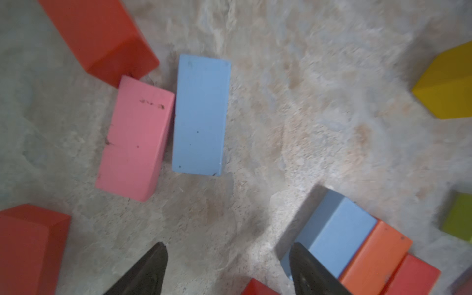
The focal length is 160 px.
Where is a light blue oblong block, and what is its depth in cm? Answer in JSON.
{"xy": [204, 73], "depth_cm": 8.7}
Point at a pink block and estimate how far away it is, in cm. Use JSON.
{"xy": [136, 138], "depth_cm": 8.9}
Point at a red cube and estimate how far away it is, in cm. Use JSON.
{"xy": [45, 240], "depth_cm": 9.0}
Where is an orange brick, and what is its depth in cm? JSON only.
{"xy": [366, 274], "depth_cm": 10.5}
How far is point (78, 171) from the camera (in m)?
0.101
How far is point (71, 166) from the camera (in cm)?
10.1
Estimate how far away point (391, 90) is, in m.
0.110
